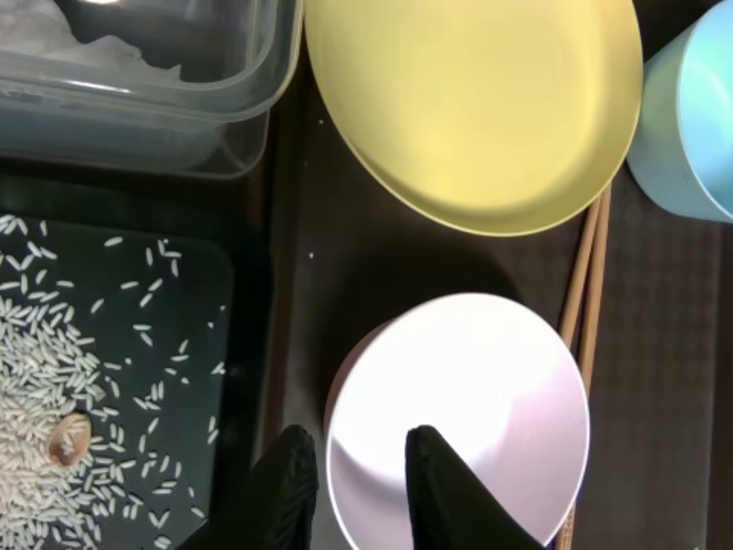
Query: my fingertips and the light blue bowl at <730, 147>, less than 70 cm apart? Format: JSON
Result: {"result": true}
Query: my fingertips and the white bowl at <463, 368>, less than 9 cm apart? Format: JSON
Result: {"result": false}
